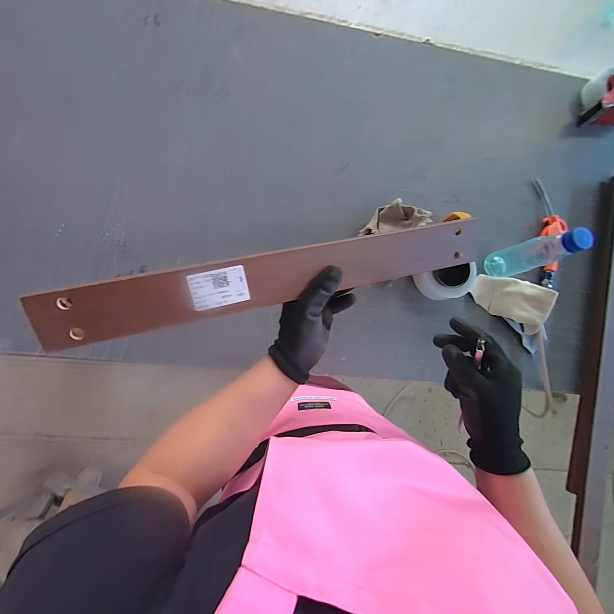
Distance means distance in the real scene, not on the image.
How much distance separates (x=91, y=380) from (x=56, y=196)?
88.8 cm

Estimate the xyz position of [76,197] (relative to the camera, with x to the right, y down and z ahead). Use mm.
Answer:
(-462, -220, 569)

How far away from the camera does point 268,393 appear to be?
31.9 centimetres

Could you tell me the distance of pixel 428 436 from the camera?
50.30 inches

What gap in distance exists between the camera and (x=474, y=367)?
12.56 inches

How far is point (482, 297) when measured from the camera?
0.644 metres

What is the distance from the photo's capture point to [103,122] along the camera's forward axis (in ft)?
1.927

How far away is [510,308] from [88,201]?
927mm

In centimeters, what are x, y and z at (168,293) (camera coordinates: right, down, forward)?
(-14.4, -1.5, 29.7)

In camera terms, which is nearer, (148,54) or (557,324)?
(148,54)

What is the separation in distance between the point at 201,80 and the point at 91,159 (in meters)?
0.289

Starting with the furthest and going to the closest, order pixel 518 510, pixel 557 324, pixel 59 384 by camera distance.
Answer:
pixel 59 384 → pixel 557 324 → pixel 518 510

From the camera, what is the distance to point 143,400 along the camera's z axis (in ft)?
3.855

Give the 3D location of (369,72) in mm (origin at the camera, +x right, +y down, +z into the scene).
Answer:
(147, -553, 671)

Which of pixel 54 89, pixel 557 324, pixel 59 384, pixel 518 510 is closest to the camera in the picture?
pixel 518 510

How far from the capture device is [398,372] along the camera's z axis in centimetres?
63.1

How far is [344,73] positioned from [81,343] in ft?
2.487

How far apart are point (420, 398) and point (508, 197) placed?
94.2 centimetres

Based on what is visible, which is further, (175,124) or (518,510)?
(175,124)

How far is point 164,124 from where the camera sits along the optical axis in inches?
23.79

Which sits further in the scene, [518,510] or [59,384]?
[59,384]

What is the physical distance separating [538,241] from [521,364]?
0.962 feet

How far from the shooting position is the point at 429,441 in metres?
1.271
